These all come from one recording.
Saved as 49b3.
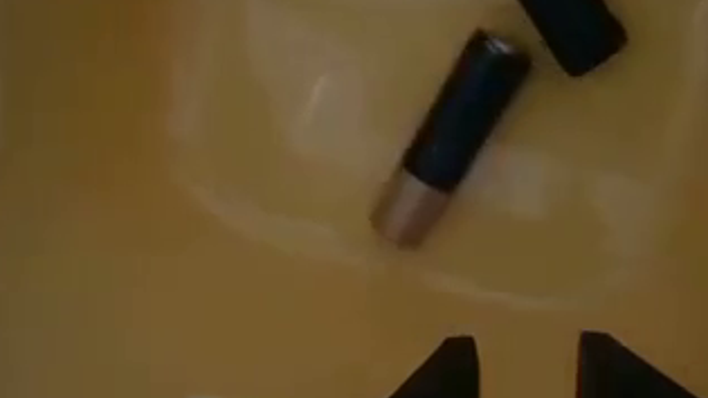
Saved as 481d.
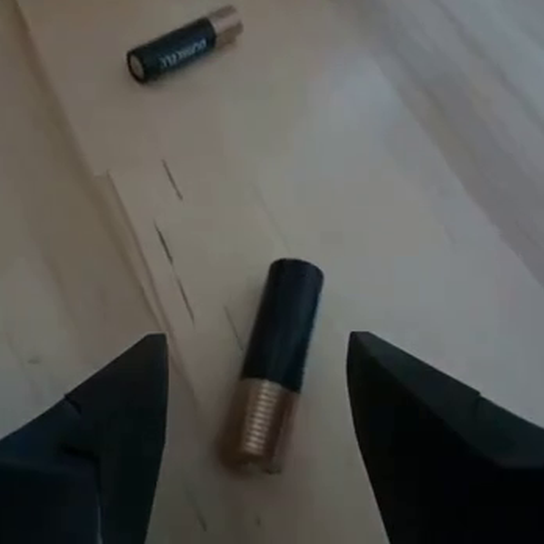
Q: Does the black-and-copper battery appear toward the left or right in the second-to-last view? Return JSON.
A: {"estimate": "right"}
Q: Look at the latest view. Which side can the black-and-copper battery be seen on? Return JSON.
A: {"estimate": "left"}
